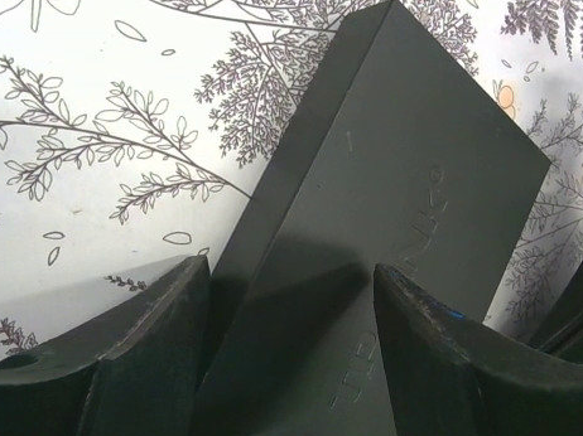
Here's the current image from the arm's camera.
Along the viewing direction, how far away is point (187, 286)? ~0.120 m.
In terms of distance to the camera, which is greater: point (76, 286) or point (47, 359)? Point (76, 286).
Say the depth of point (324, 57). ~0.157 m.
Between point (494, 40) and point (187, 286), how far is it? ~0.166 m.
how far away is point (357, 233) from the camera in this shot ~0.150 m.
Out of point (302, 208) and point (494, 40), which is closer in? Point (302, 208).
What's the spatial distance between point (76, 286) and point (357, 233)? ~0.082 m.
